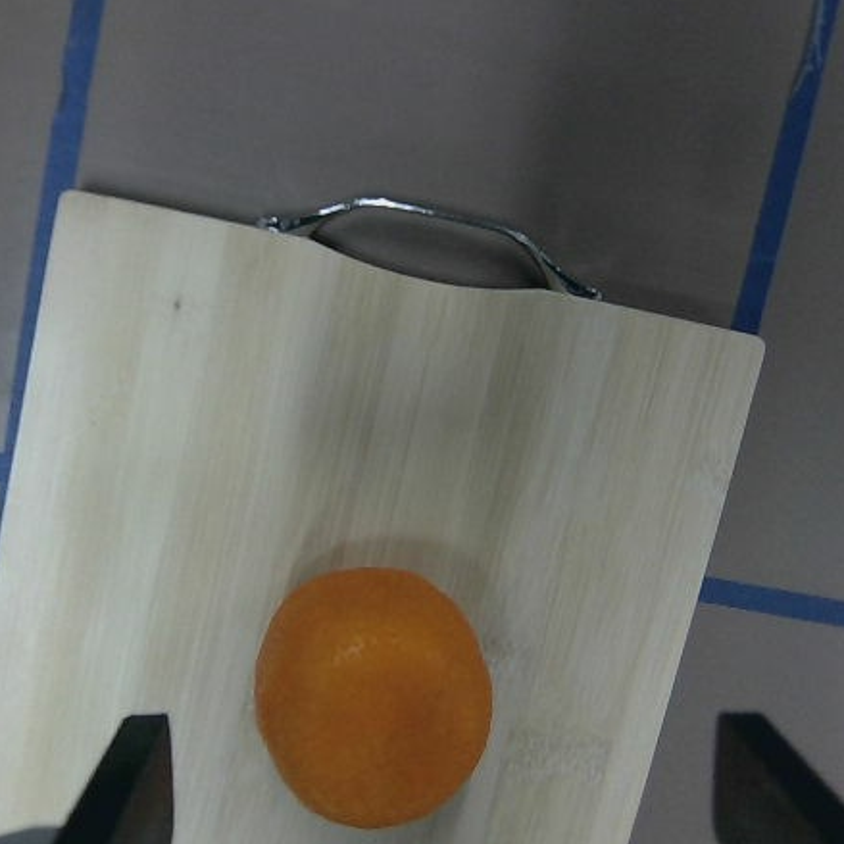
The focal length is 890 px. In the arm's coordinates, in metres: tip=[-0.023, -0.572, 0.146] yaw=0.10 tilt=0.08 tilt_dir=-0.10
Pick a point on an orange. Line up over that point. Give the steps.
Orange: pixel (372, 677)
Going straight down, the gripper lands at: (373, 530)
Error right in the picture ≈ -0.006 m
Error up in the picture ≈ -0.026 m
Picture right, in the arm's axes = (cos(yaw), sin(yaw)) = (cos(0.10), sin(0.10)) = (0.995, 0.100)
Picture up, in the arm's axes = (-sin(yaw), cos(yaw)) = (-0.100, 0.995)
Move = error right × picture right + error up × picture up = -0.006 × (0.995, 0.100) + (-0.026) × (-0.100, 0.995) = (-0.003, -0.026) m
Goal = tip + move = (-0.023, -0.572) + (-0.003, -0.026) = (-0.026, -0.598) m
Length of the move = √((-0.003)² + (-0.026)²) = 0.026 m
Lined up to begin with (within 0.02 m)? 0.026 ≥ 0.02, so no
